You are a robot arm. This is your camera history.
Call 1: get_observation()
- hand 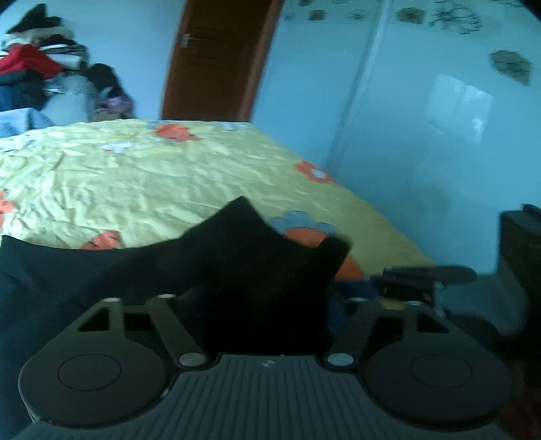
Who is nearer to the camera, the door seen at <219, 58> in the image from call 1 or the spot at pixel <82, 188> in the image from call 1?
spot at pixel <82, 188> in the image from call 1
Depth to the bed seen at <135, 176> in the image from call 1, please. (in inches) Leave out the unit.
12.7
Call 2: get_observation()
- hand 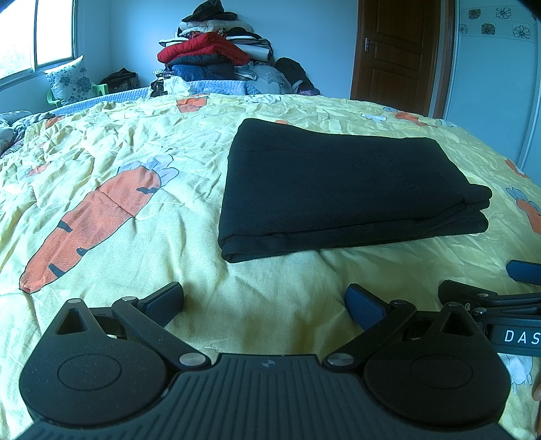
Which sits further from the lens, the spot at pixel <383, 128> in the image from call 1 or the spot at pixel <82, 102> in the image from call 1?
spot at pixel <82, 102> in the image from call 1
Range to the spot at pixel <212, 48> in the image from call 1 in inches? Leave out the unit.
73.8
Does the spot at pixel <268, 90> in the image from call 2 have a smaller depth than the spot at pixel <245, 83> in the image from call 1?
Yes
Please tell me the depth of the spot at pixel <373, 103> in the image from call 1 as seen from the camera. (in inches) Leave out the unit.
28.0
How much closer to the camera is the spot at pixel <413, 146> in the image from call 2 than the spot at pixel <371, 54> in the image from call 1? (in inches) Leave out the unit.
15.7
